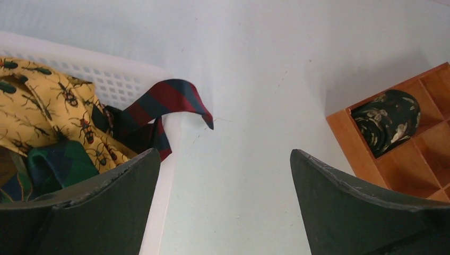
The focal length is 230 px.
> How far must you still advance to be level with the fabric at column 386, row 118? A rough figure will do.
approximately 12 centimeters
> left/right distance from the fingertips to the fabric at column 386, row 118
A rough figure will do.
right by 22 centimeters
